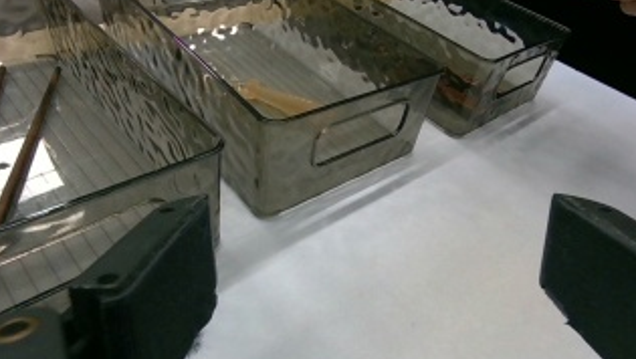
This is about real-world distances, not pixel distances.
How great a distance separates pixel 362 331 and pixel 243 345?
62 millimetres

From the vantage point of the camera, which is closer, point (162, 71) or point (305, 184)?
point (305, 184)

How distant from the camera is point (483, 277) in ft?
0.88

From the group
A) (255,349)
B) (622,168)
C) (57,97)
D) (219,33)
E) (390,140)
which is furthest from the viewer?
(219,33)

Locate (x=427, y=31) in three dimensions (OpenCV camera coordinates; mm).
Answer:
(91, -124, 362)

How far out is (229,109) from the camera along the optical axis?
257 mm

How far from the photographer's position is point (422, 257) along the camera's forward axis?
10.85 inches

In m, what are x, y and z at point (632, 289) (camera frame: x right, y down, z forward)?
(0.052, 0.018, 0.068)

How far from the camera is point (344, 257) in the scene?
268mm

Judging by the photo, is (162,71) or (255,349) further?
(162,71)

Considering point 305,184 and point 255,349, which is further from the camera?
point 305,184

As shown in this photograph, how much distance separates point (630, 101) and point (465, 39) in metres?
0.21

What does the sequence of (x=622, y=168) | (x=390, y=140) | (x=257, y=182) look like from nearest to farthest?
(x=257, y=182), (x=390, y=140), (x=622, y=168)

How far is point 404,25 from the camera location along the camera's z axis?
37.8cm

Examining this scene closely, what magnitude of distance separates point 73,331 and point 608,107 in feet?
1.80

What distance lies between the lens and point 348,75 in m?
0.39

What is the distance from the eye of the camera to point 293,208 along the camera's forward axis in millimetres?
293

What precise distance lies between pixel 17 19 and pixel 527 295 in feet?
1.38

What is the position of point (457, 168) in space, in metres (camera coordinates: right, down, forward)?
(0.113, -0.009, 0.349)

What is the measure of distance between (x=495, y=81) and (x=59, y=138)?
0.33 meters

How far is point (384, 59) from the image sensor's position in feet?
1.15

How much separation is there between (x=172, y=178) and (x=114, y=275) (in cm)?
13.4

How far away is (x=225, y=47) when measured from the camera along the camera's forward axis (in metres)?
0.45
